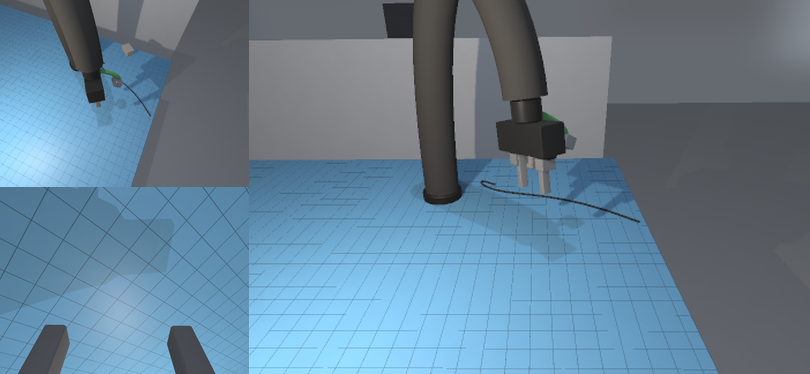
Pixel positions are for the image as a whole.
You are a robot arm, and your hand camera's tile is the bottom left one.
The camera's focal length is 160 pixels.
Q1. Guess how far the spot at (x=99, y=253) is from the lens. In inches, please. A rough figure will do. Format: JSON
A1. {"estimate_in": 7}

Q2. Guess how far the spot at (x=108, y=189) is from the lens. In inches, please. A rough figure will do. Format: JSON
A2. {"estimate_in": 6}

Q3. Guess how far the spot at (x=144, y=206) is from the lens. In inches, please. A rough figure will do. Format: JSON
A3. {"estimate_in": 6}

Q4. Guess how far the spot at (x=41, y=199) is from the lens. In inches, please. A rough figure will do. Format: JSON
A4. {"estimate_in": 5}

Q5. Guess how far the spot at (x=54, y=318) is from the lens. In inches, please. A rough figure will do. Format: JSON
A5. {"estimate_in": 8}

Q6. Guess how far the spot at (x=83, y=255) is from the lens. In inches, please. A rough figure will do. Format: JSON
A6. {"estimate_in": 7}

